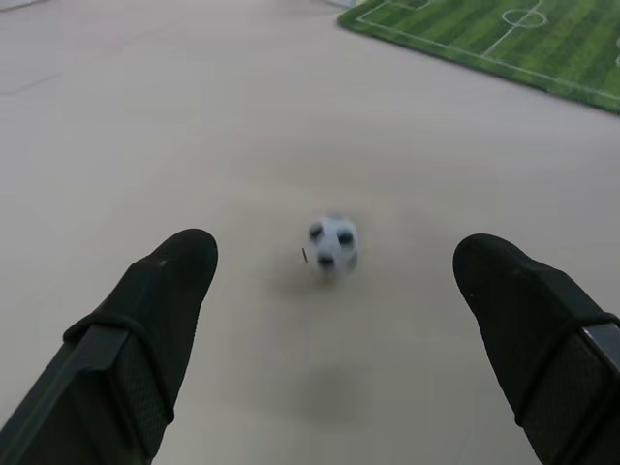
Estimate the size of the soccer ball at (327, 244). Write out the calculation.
Physical span ~ 1.9 cm
Edges: (309, 241), (358, 249)
Span in pixels = sqrt((358 - 309)**2 + (249 - 241)**2) = 50 px
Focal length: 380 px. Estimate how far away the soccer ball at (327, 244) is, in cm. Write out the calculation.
Depth = focal length * physical span / span in pixels = 380 * 1.9 / 50 = 14.4 cm
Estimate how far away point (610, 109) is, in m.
0.228
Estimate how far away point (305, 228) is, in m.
0.169
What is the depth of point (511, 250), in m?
0.087
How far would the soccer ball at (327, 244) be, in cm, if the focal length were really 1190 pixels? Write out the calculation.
Depth = focal length * physical span / span in pixels = 1190 * 1.9 / 50 = 45.2 cm
